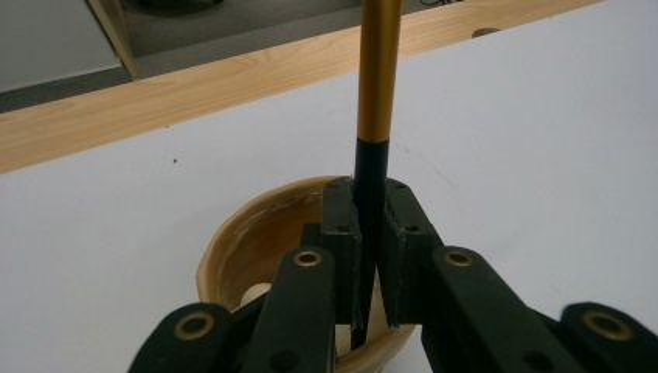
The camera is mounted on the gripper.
Q: Which of these two is further from the camera: the wooden cup at (235, 250), the surface at (353, 73)?
A: the surface at (353, 73)
Q: Depth reading at the thin stick at (376, 117)?
A: 7.7 cm
Q: Which sits further from the lens, the surface at (368, 179) or the surface at (129, 258)?
A: the surface at (129, 258)
Q: Which has more distance from the camera: the surface at (368, 264) or the surface at (42, 204)?
A: the surface at (42, 204)
Q: Give the depth of the surface at (632, 294) relative to the camera.
A: 18.4 cm
Q: Quick one: depth of the surface at (407, 118)?
A: 26.3 cm
